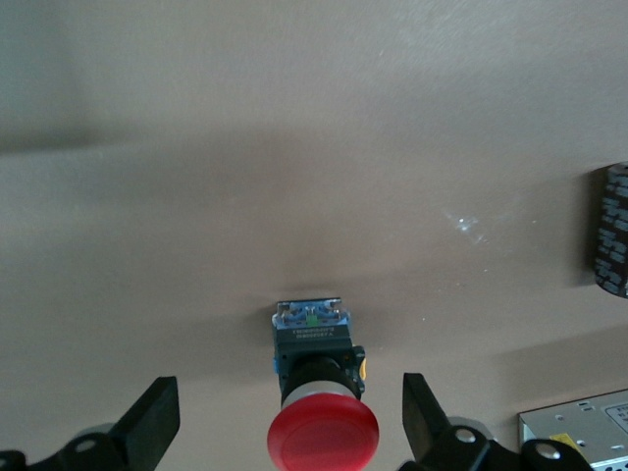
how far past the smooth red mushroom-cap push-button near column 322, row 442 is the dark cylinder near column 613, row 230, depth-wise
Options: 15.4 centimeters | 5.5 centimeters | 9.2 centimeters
5.5 centimeters

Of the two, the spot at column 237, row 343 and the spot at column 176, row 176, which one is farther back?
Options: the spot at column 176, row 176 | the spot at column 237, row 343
the spot at column 237, row 343

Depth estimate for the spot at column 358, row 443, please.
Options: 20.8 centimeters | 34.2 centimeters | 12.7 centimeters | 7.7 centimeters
12.7 centimeters

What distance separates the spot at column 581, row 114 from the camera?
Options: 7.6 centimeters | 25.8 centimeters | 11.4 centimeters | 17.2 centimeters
17.2 centimeters

